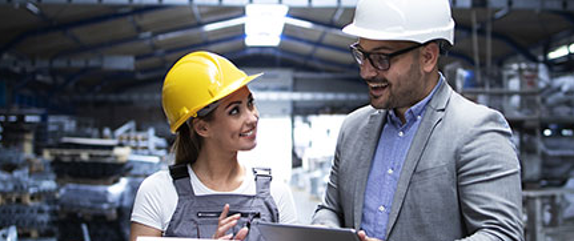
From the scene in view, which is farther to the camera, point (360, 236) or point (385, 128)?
point (385, 128)

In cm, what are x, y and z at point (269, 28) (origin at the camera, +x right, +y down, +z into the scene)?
(-54, -290, 2133)

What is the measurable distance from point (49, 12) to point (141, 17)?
8.77 feet

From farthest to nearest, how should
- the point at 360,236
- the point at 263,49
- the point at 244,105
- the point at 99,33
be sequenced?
the point at 263,49
the point at 99,33
the point at 244,105
the point at 360,236

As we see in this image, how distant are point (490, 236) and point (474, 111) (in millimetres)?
381

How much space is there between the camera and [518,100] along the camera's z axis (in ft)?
28.1

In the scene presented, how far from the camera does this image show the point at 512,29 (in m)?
16.3

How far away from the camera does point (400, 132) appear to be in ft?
6.85

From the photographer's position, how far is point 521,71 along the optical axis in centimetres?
859

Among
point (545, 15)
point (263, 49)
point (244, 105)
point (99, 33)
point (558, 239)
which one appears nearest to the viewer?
point (244, 105)

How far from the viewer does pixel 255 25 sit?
20.9 m

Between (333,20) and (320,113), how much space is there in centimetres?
751

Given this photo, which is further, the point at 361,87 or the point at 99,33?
the point at 361,87

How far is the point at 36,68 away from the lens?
54.3 ft

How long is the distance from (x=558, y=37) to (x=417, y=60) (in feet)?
50.8

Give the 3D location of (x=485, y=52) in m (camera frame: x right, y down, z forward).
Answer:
(5.88, -2.01, 19.69)

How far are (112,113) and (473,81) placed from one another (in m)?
23.6

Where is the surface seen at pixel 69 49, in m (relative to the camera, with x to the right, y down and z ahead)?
(-6.18, -2.02, 19.65)

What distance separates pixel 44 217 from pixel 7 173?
3.07 feet

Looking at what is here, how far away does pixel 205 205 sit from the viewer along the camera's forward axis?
2392mm

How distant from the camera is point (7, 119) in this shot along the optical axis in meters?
15.7

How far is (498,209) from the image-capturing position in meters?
1.79

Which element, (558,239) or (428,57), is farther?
(558,239)
